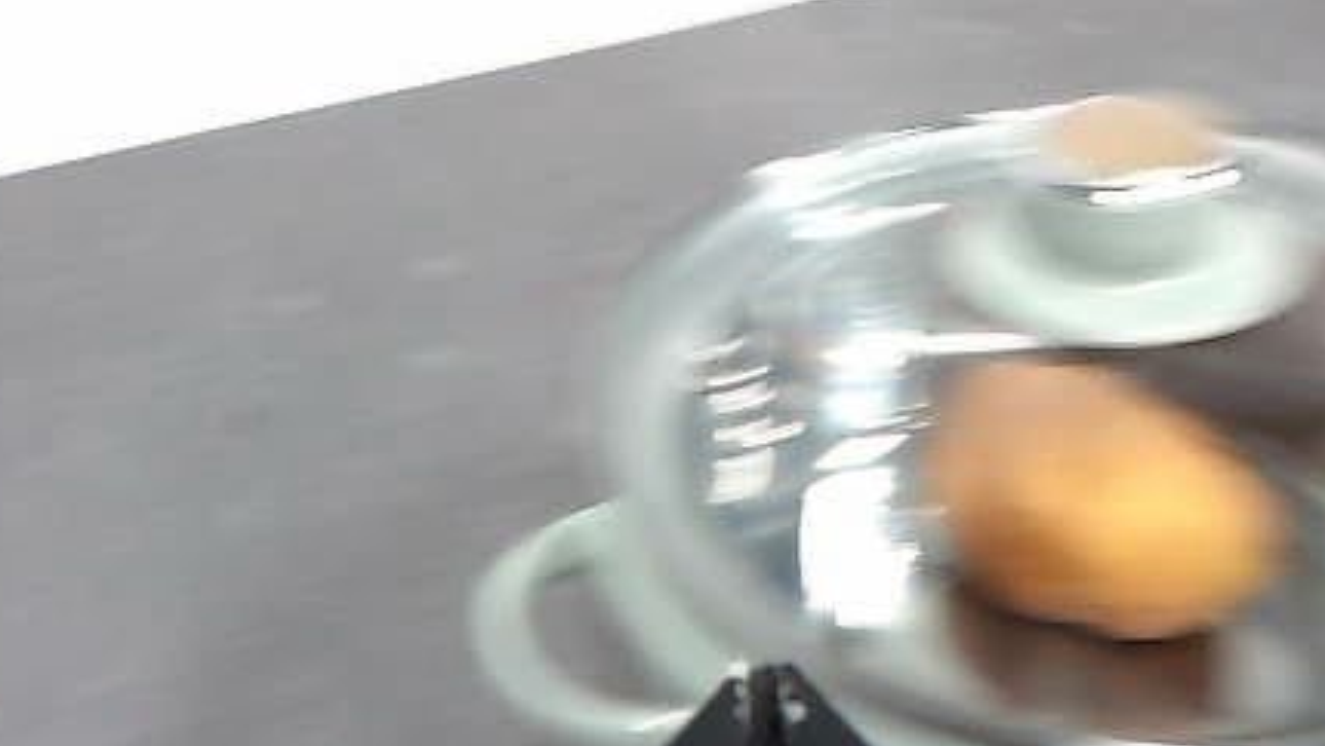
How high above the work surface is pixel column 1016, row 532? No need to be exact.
Approximately 82 mm
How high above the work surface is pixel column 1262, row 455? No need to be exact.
Approximately 61 mm
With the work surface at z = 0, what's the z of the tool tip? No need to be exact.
Approximately 229 mm
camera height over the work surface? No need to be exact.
Approximately 335 mm
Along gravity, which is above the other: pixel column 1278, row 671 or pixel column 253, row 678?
Pixel column 1278, row 671
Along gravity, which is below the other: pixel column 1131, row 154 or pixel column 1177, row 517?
Pixel column 1177, row 517
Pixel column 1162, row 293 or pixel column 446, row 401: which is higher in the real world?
Pixel column 1162, row 293
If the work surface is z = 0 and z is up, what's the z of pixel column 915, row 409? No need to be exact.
Approximately 101 mm
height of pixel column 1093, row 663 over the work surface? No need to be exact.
Approximately 35 mm
